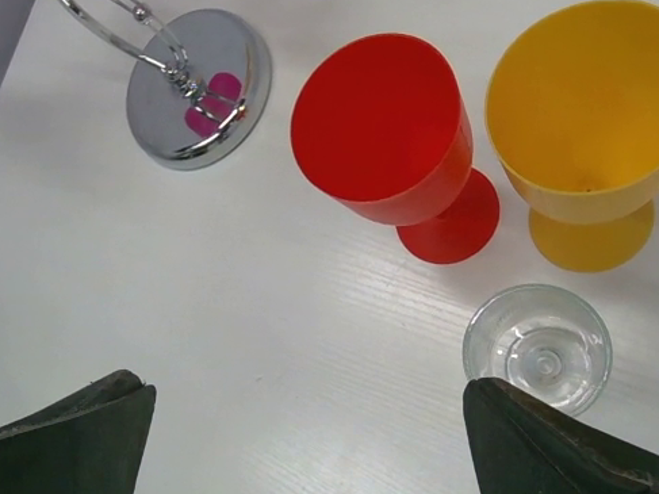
Prompt: What's the along-axis gap between the gripper tips and the red cup?
(A) 48 mm (B) 200 mm (C) 98 mm
Response: (B)

Prompt: I'm aiming for the yellow goblet: left or right from here?
(A) right (B) left
Response: (A)

Prompt: Would a move to the left bring the gripper in line with the red cup?
(A) No (B) Yes
Response: (A)

Prompt: Say the depth of the yellow goblet.
(A) 271 mm (B) 132 mm
Response: (A)

